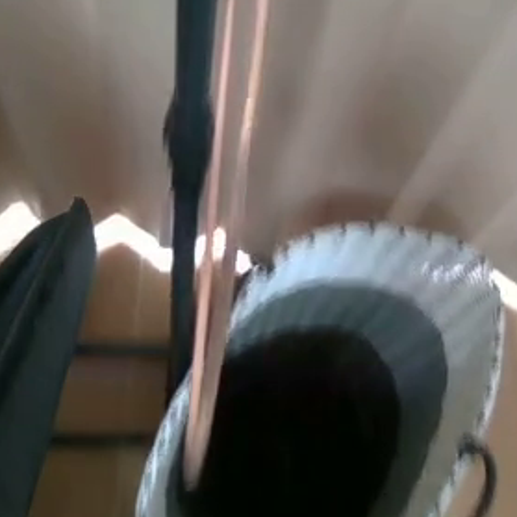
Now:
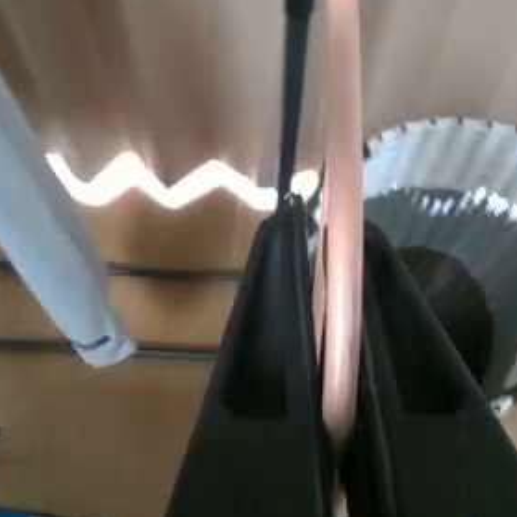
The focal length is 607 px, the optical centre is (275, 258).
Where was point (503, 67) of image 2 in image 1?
[419, 152]
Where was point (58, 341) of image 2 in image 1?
out of view
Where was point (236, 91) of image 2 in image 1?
[137, 160]
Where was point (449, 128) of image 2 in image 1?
[362, 233]
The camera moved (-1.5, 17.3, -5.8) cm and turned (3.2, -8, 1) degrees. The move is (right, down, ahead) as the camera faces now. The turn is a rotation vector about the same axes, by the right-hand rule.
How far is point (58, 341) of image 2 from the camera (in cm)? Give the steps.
Same point in image 1: out of view, so can't triangulate
Depth ≈ 103.5 cm
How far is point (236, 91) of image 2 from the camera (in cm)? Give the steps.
Same point in image 1: (137, 160)
Lens distortion: small
Without the rotation = (137, 160) rotated by (-3.2, 8, -1) degrees = (223, 198)
Disparity in y = 198 − 91 = 107 px
Pixels from centre = 198 − 258 = -60 px
Depth = (focal length × move down − pixels from centre × move ahead) / disparity = (607 × 17.3 − (-60) × (-5.8)) / 107 = (10501.1 − 348) / 107 = 10153.1 / 107 = 94.9 cm
